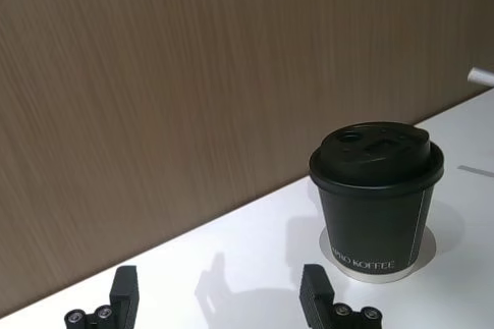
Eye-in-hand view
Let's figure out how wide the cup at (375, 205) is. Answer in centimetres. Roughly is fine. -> For the cup at (375, 205), the width is 7 centimetres.
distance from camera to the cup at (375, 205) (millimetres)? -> From the viewpoint of this photo, the cup at (375, 205) is 261 millimetres away.
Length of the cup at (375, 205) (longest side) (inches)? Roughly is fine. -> The actual length of the cup at (375, 205) is close to 4 inches.
